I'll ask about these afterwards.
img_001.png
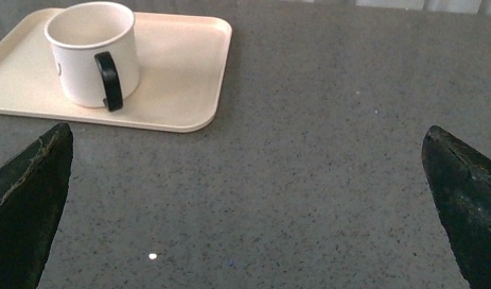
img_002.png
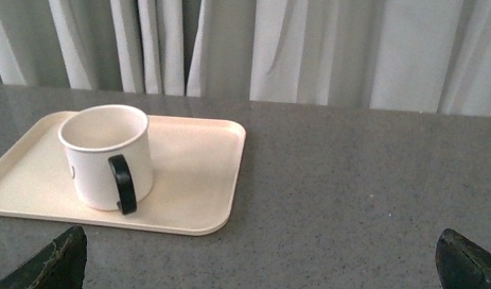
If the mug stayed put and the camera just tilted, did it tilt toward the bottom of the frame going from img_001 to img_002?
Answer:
No
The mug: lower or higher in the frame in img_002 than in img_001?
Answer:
Lower
